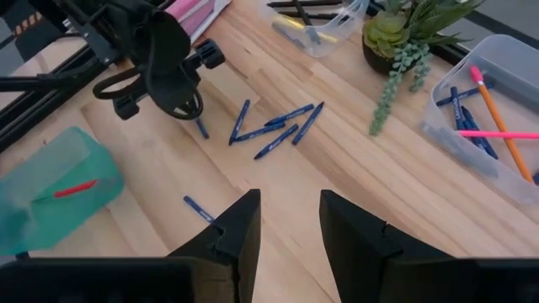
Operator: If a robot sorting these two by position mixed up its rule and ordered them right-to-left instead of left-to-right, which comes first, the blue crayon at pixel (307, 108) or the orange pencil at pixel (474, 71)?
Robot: the orange pencil
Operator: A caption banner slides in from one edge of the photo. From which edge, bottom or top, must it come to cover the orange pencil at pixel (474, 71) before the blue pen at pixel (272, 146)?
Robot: top
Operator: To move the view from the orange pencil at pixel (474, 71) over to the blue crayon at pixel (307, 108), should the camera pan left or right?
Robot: left
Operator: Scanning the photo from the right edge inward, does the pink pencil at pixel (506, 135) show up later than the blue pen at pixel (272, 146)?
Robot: no
